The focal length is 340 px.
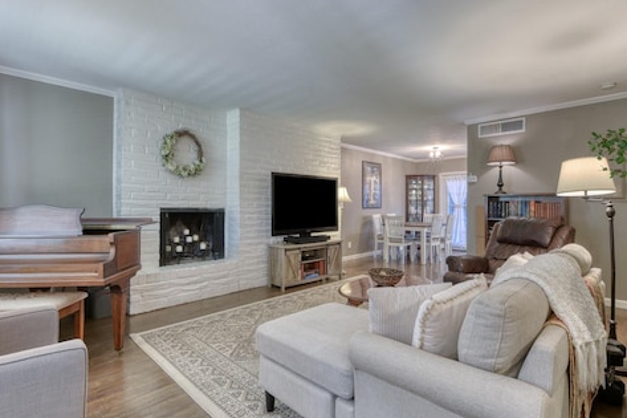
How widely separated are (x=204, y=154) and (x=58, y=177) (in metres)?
1.50

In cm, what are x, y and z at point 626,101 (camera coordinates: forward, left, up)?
(363, -351, 121)

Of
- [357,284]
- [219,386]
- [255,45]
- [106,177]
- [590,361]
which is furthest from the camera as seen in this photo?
[106,177]

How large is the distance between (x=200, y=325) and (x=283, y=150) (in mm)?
2637

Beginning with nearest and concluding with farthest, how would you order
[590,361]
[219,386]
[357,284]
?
[590,361] → [219,386] → [357,284]

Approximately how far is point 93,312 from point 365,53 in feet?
11.8

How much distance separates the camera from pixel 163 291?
3.79m

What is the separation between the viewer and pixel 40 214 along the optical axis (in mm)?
2612

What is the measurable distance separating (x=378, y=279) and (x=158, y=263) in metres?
2.54

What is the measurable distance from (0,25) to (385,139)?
512cm

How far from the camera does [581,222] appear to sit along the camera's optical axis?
3952 millimetres

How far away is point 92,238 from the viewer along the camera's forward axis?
8.32ft

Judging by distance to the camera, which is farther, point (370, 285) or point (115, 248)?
point (370, 285)

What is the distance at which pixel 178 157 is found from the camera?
409cm

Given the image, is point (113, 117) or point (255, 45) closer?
point (255, 45)

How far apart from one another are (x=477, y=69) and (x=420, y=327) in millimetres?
2636

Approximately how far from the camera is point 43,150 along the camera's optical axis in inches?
132

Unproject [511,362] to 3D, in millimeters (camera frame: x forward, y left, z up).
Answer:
(1111, -657, -509)

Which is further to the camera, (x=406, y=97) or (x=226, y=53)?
(x=406, y=97)

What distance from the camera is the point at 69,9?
85.5 inches

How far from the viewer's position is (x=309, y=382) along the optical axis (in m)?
1.62

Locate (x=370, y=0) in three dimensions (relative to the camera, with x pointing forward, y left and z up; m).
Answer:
(1.97, -0.34, 1.25)

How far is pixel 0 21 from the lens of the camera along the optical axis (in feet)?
7.63
